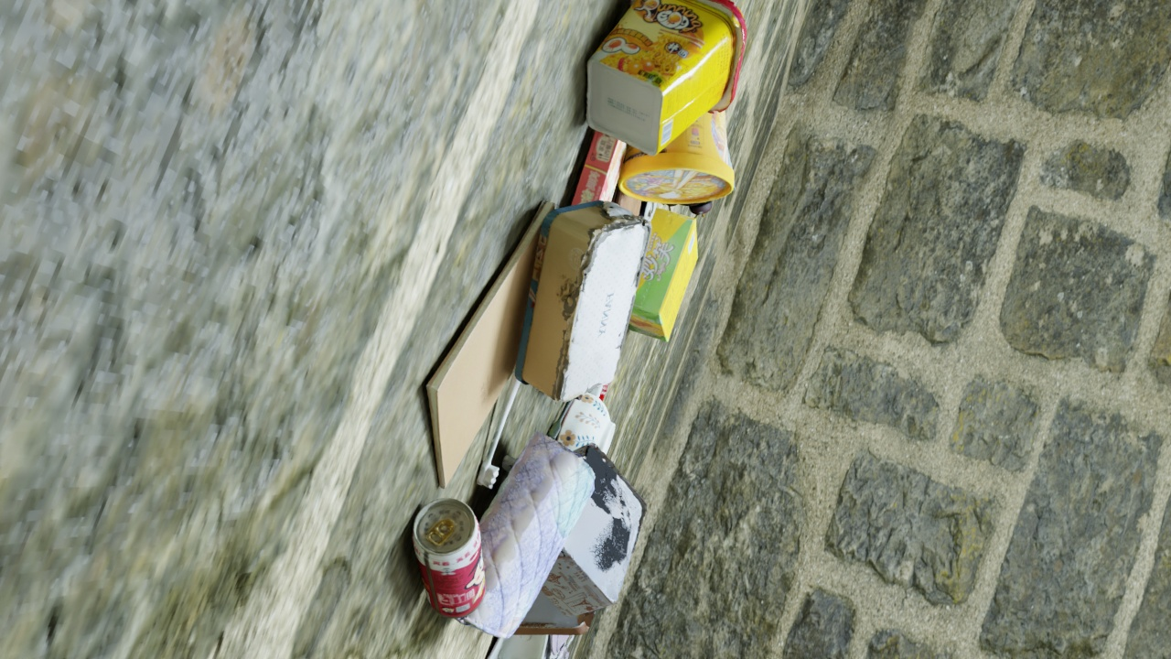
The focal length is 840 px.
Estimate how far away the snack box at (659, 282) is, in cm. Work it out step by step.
Edges: (680, 214), (653, 337)
True span ≈ 19.4 cm
Span in the image = √((680 − 653)² + (337 − 214)²) = 126 px
Depth = focal length × true span ÷ span in the image = 840 × 19.4 ÷ 126 = 129.3 cm
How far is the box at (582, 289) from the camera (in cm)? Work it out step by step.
Edges: (603, 201), (556, 400)
True span ≈ 17.8 cm
Span in the image = √((603 − 556)² + (400 − 201)²) = 204 px
Depth = focal length × true span ÷ span in the image = 840 × 17.8 ÷ 204 = 73.3 cm
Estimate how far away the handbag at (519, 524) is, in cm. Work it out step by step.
Edges: (567, 448), (473, 625)
True span ≈ 20.3 cm
Span in the image = √((567 − 473)² + (625 − 448)²) = 200 px
Depth = focal length × true span ÷ span in the image = 840 × 20.3 ÷ 200 = 85.3 cm
